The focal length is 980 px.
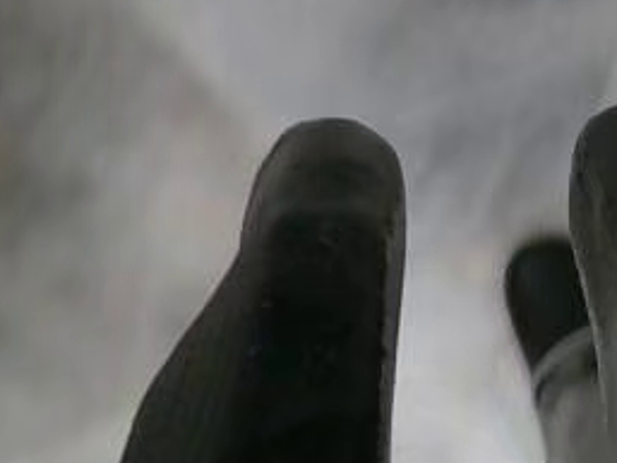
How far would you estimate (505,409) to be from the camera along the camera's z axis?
64.7cm

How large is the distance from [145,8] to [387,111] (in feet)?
0.560

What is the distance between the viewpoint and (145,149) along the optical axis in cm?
65.0

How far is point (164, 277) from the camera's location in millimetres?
666

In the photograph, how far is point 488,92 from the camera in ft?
1.993

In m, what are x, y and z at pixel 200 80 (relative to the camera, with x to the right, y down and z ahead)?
(-0.069, -0.098, 0.635)

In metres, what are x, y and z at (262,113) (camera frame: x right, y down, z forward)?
(-0.029, -0.076, 0.633)

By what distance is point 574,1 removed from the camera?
0.588 meters

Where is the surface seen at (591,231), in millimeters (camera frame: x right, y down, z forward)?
(27, 0, 90)

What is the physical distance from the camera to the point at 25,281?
0.683m

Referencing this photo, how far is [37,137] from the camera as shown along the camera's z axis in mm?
662

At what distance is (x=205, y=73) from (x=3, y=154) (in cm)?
14.7

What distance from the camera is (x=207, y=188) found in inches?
25.53

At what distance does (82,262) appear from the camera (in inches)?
26.51

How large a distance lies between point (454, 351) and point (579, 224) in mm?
557
